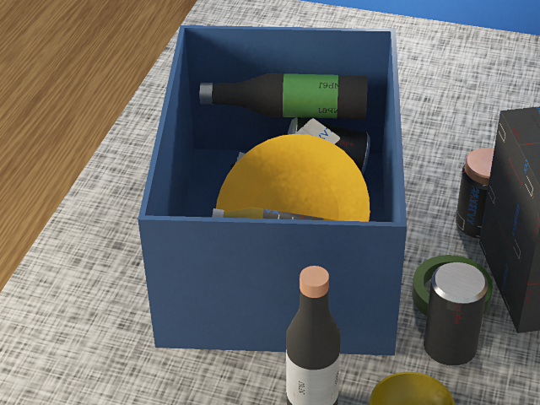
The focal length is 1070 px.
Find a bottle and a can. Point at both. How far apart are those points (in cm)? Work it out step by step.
Bottle: pixel (313, 345), depth ≈ 114.5 cm
Can: pixel (455, 313), depth ≈ 124.4 cm
Offset across the image ≈ 17.1 cm
Depth offset = 124.4 - 114.5 = 9.9 cm
Total distance = √(offset across the image² + depth offset²) = √(17.1² + 9.9²) = 19.8 cm
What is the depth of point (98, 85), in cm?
310.3
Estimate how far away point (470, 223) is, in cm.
146.0
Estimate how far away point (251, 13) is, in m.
1.923
